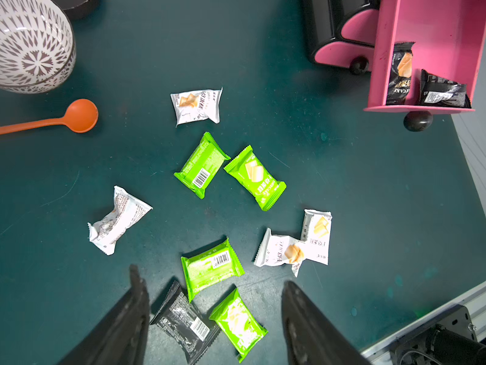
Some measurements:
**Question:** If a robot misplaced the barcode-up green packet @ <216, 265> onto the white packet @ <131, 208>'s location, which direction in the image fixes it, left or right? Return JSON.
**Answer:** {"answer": "right"}

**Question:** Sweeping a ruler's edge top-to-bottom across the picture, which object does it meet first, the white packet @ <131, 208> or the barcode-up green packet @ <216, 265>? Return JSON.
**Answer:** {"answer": "the white packet"}

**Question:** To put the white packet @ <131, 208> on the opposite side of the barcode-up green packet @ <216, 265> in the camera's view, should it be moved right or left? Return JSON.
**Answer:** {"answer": "right"}

